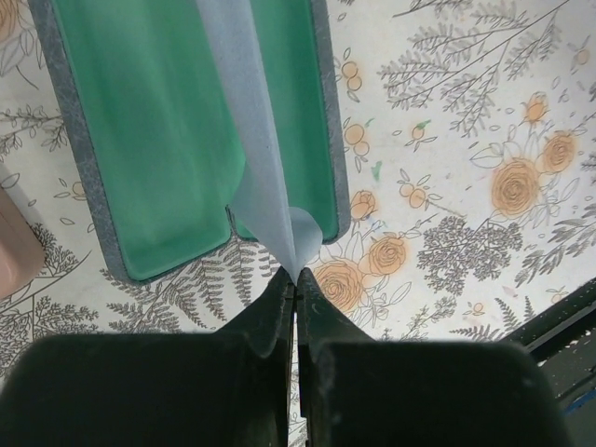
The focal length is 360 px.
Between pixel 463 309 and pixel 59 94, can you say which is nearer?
pixel 59 94

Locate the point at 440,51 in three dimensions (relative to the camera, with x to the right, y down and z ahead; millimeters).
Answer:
(87, -108, 221)

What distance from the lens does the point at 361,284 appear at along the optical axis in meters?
0.243

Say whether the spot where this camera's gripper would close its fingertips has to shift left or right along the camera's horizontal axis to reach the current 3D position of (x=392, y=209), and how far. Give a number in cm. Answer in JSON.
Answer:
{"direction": "right", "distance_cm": 6.3}

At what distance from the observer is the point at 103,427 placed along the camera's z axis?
29 millimetres

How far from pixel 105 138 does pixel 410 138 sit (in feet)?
0.562

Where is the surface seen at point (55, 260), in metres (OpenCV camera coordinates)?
(-0.133, 0.018, 0.196)

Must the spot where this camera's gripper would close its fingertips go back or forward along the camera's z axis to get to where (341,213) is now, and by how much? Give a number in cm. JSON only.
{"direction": "forward", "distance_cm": 2.1}

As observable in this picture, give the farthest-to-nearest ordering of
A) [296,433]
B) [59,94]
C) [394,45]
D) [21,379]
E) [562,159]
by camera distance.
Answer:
[562,159] → [394,45] → [59,94] → [296,433] → [21,379]

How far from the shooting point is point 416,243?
0.247 m

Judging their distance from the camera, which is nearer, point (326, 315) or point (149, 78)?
point (326, 315)

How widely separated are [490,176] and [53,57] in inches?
9.94

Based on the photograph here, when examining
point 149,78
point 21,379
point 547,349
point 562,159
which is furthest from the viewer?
point 547,349

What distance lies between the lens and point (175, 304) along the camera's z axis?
0.217m

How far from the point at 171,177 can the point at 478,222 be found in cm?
20.5

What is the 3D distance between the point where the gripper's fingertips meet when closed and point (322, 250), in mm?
84

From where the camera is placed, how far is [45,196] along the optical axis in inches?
7.40

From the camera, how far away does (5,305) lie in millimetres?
195

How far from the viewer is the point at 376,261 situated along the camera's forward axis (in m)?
0.242

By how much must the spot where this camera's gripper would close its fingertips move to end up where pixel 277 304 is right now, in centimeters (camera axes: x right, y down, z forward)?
(-0.4, 0.2, -5.0)

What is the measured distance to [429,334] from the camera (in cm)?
26.6

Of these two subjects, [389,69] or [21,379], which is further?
[389,69]

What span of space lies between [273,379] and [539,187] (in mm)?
281

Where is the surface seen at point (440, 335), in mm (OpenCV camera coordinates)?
(104, 81, 268)

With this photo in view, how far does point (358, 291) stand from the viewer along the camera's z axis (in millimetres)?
244

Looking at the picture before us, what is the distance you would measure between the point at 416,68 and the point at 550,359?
0.261 metres

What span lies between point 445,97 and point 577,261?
178 millimetres
